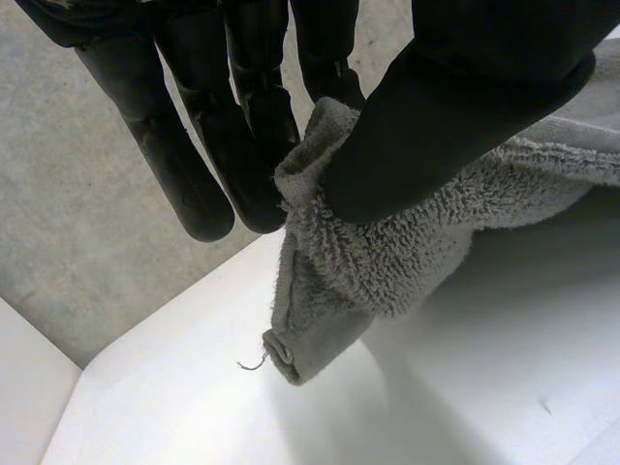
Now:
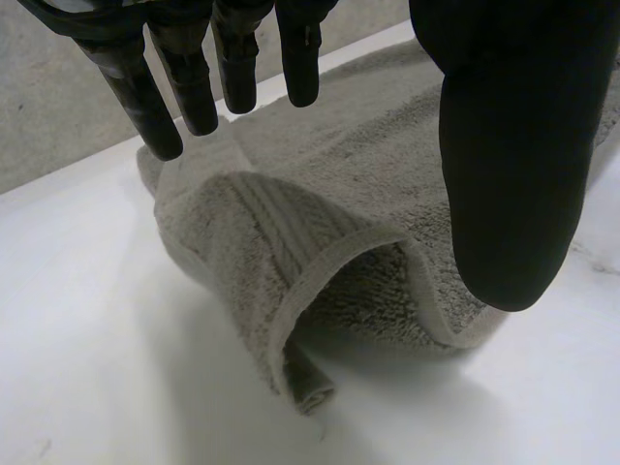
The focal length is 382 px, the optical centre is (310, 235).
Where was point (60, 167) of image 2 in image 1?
[257, 236]
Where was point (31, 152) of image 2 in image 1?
[234, 227]
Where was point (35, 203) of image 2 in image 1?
[253, 282]
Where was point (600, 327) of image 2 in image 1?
out of view
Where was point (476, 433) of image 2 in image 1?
out of view
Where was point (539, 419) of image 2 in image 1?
out of view
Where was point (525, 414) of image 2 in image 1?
out of view
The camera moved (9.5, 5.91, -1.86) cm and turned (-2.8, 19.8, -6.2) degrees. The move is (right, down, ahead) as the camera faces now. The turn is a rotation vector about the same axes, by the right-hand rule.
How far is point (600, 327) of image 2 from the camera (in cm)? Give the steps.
Match in image 1: out of view, so can't triangulate
Depth ≈ 20.5 cm
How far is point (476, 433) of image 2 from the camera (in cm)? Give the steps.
Match in image 1: out of view, so can't triangulate
Depth ≈ 17.3 cm
